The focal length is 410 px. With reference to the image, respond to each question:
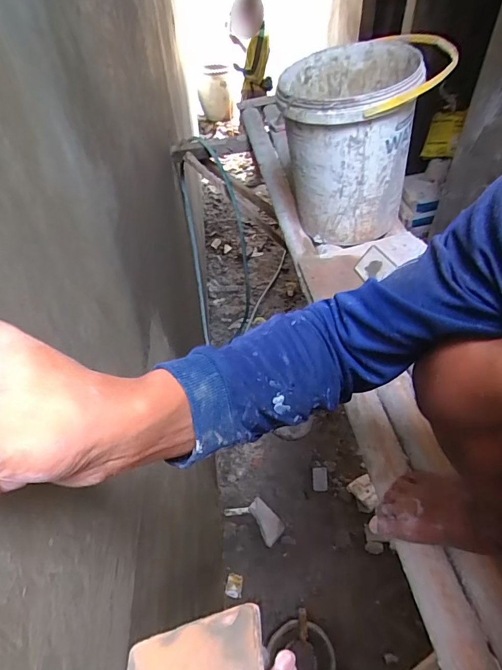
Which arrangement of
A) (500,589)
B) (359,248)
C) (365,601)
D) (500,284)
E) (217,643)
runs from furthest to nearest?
(365,601) → (359,248) → (500,589) → (217,643) → (500,284)

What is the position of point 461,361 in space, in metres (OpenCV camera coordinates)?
(0.151, 0.019, 0.292)

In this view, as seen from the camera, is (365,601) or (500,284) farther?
(365,601)

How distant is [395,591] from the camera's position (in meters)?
1.697

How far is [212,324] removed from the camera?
8.935 feet

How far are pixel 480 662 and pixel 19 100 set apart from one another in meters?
0.829

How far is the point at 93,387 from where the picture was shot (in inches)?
8.69

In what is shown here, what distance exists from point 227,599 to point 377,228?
1.597m

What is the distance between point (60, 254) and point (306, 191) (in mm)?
686

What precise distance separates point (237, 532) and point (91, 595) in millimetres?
1533

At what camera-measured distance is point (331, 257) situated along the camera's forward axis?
1.018 meters

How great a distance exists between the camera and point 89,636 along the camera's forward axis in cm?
43.2

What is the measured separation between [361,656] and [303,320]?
1.765 m

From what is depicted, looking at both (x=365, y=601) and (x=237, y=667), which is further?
(x=365, y=601)

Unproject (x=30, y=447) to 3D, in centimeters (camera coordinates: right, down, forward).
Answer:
(-10.3, 5.2, 19.0)

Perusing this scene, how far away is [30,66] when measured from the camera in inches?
16.77

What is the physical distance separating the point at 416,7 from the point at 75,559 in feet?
9.078

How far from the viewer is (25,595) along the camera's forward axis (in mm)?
320

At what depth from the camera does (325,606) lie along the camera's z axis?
5.516ft

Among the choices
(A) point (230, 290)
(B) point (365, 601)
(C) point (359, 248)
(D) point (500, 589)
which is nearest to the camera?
(D) point (500, 589)

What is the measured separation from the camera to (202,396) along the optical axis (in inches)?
10.51

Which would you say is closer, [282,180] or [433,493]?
[433,493]

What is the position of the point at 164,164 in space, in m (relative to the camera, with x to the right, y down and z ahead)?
(-0.345, -0.674, 1.613)
